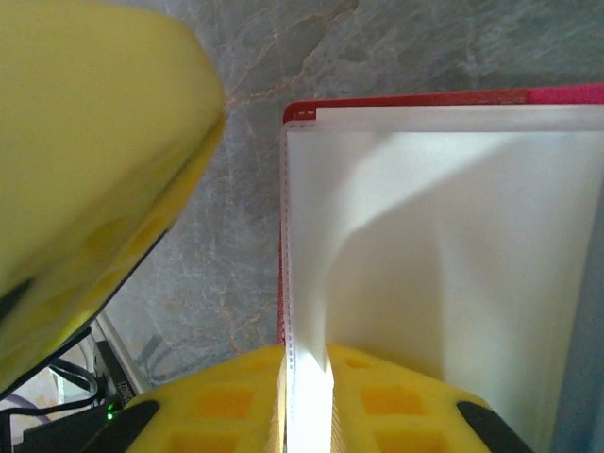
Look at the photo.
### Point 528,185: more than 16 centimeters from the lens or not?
no

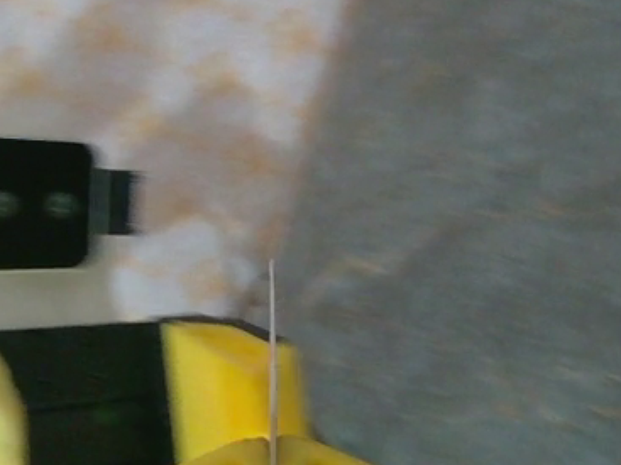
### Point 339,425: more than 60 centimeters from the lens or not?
no

